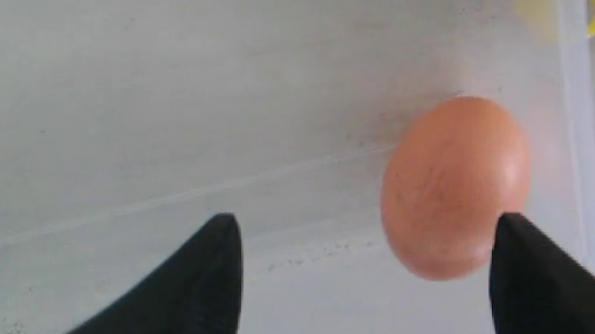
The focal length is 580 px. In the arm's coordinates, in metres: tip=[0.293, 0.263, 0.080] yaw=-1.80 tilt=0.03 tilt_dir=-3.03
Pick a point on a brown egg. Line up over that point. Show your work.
Brown egg: at (459, 169)
Where the gripper would land: (366, 107)
Error right in the picture ≈ 0.025 m
Error up in the picture ≈ -0.002 m
Picture right, in the arm's axes = (cos(yaw), sin(yaw)) = (cos(-1.80), sin(-1.80)) = (-0.227, -0.974)
Picture up, in the arm's axes = (-sin(yaw), cos(yaw)) = (0.974, -0.227)
Move = error right · picture right + error up · picture up = 0.025 · (-0.227, -0.974) + (-0.002) · (0.974, -0.227) = (-0.008, -0.024) m
Target = tip + move = (0.293, 0.263) + (-0.008, -0.024) = (0.285, 0.239) m
Distance to move = √((-0.008)² + (-0.024)²) = 0.025 m
Lined up before the move (within 0.02 m)? 0.025 ≥ 0.02, so no
